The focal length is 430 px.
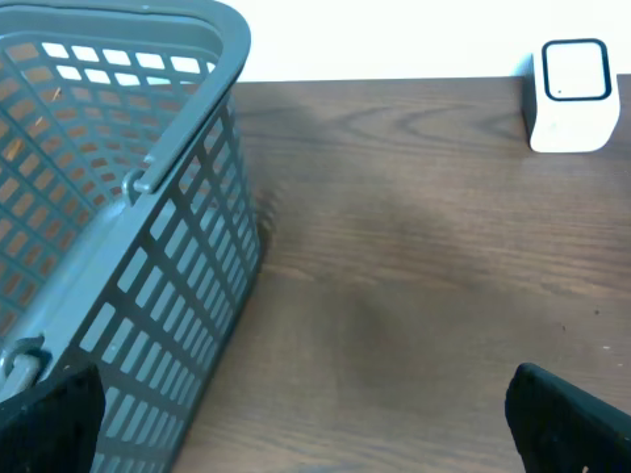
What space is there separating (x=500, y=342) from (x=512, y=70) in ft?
1.33

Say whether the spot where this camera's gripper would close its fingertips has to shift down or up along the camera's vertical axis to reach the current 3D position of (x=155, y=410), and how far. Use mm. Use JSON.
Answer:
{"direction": "down", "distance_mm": 99}

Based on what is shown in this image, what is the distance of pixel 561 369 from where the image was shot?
407 millimetres

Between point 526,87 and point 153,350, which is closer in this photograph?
point 153,350

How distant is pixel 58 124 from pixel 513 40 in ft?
1.90

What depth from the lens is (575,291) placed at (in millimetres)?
446

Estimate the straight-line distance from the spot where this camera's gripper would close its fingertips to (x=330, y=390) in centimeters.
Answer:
34.8

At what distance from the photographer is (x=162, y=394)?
0.33 m

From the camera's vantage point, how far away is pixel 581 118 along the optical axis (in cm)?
49.9

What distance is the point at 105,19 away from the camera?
0.33m

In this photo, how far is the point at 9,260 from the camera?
0.44 metres

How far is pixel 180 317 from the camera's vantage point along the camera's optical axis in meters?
0.31

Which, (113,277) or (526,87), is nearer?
(113,277)

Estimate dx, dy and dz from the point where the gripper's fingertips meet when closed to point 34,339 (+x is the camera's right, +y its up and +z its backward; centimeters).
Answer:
(-11.7, -1.1, -8.3)

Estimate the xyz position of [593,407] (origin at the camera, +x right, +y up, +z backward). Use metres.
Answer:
(0.048, -0.030, -0.075)

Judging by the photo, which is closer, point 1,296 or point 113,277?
point 113,277

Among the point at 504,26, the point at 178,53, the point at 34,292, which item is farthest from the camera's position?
the point at 504,26

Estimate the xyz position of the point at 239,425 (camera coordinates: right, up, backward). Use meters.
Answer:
(-0.074, -0.185, -0.415)

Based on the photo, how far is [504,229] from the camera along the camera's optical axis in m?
0.49

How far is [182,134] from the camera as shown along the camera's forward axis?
0.23m

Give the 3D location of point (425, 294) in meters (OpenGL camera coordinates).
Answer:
(0.118, -0.063, -0.463)

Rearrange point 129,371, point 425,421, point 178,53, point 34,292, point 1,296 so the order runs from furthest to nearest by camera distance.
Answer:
point 34,292 → point 1,296 → point 425,421 → point 178,53 → point 129,371

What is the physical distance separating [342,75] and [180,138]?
489 millimetres

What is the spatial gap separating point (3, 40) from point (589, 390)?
2.035 feet

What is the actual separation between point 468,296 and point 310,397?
0.20 m

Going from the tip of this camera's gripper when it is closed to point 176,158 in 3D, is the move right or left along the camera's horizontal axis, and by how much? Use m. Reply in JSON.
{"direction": "left", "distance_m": 0.070}

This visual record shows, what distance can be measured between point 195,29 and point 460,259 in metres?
0.35
